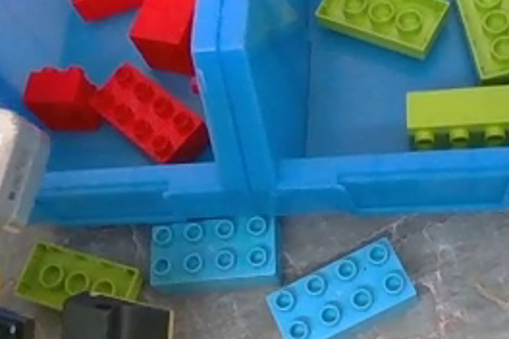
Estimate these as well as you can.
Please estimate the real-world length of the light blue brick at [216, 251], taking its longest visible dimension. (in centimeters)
6.4 centimeters.
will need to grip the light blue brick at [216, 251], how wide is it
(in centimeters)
3.4 centimeters.
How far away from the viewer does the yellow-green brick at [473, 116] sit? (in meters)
0.345 meters.
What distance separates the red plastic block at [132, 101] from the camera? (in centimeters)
40.7 centimeters.
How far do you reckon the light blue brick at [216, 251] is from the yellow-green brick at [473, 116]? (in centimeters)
13.7 centimeters.
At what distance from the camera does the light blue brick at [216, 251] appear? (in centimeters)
37.0 centimeters.
